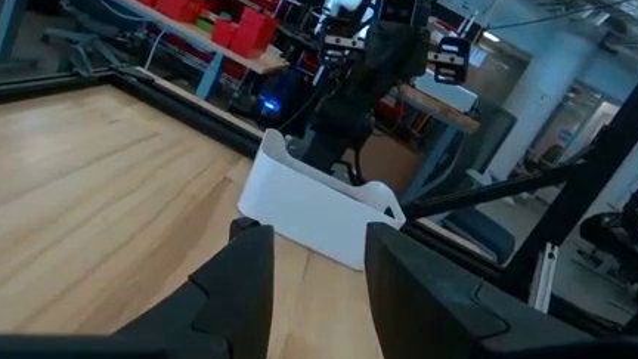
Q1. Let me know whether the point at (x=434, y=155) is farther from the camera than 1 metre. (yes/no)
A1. Yes

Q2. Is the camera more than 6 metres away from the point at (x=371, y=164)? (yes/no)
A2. No

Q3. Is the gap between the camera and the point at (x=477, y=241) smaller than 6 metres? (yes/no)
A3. Yes

